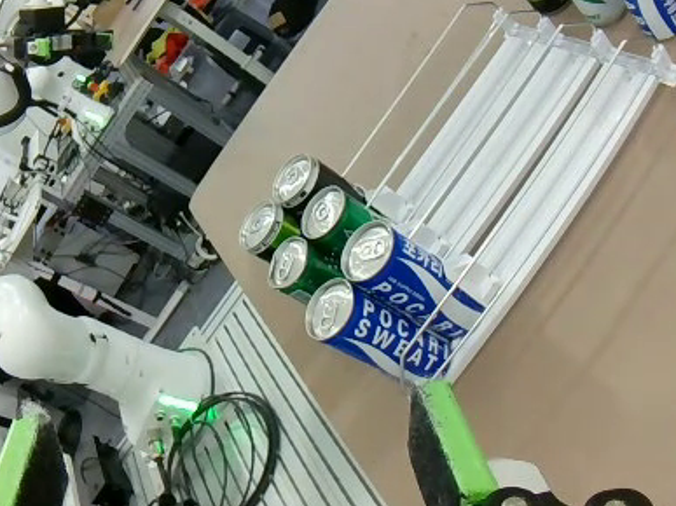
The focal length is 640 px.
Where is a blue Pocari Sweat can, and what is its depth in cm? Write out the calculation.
Location: (386, 266)
Endpoints: (395, 307), (431, 253)
Size in the image = √((431 − 395)² + (307 − 253)²) = 65 px
Real size ≈ 5.2 cm
Depth = focal length × real size ÷ size in the image = 640 × 5.2 ÷ 65 = 51.2 cm
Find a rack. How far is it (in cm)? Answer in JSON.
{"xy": [545, 100], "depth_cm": 58.9}
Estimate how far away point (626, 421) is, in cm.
40.2
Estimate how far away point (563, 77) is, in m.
0.582
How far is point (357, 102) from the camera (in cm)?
86.5
